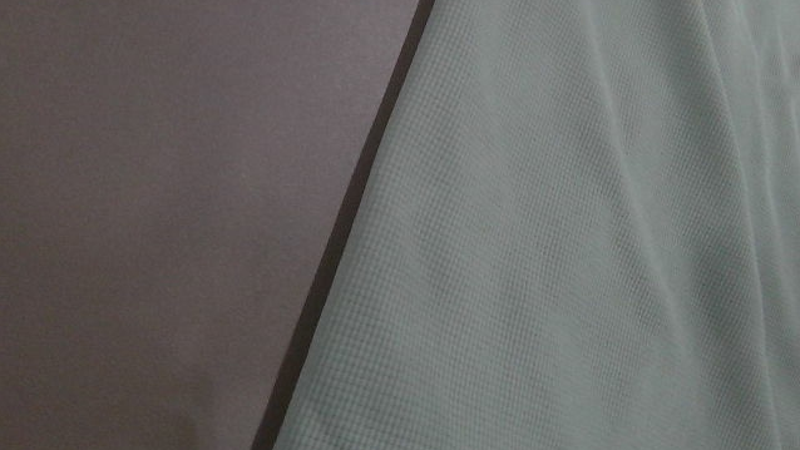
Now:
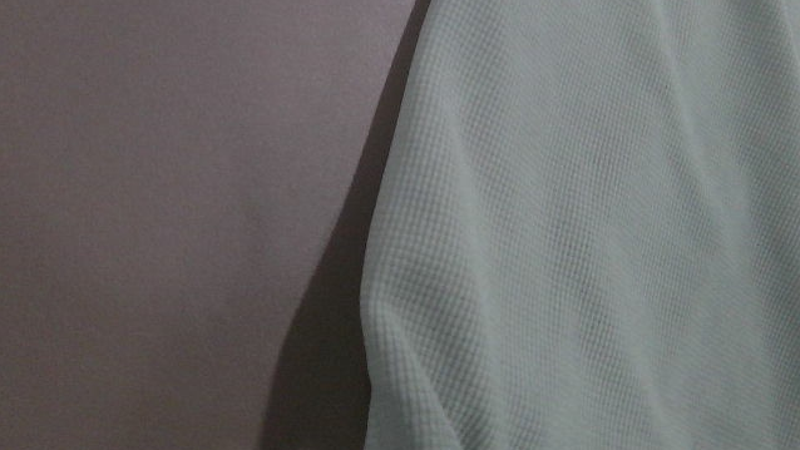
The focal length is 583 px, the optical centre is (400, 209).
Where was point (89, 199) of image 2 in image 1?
[65, 312]
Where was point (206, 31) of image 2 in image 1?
[181, 149]
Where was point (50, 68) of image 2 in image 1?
[34, 190]
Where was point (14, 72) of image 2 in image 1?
[0, 195]
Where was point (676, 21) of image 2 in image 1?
[626, 116]
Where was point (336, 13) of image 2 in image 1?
[304, 125]
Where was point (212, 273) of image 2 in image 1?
[178, 376]
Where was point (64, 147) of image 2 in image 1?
[44, 263]
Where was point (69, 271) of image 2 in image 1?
[43, 380]
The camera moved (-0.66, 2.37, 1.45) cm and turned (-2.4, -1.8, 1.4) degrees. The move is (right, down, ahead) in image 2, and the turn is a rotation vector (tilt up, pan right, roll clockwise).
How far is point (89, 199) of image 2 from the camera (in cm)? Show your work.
Same point in image 1: (65, 312)
Lens distortion: small
With the camera's turn undone = (65, 312) rotated by (2.4, 1.8, -1.4) degrees = (93, 293)
Disparity in y = 293 - 199 = 94 px
Pixels from centre = 293 - 209 = 84 px
Depth = (focal length · move down - pixels from centre · move ahead) / disparity = (583 · 2.37 - 84 · 1.45) / 94 = (1381.71 - 121.8) / 94 = 1259.91 / 94 = 13.4 cm
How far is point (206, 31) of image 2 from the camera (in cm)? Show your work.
Same point in image 1: (181, 149)
Lens distortion: small
With the camera's turn undone = (181, 149) rotated by (2.4, 1.8, -1.4) degrees = (199, 130)
Disparity in y = 130 - 31 = 99 px
Pixels from centre = 130 - 209 = -79 px
Depth = (focal length · move down - pixels from centre · move ahead) / disparity = (583 · 2.37 - (-79) · 1.45) / 99 = (1381.71 - (-114.55)) / 99 = 1496.26 / 99 = 15.1 cm
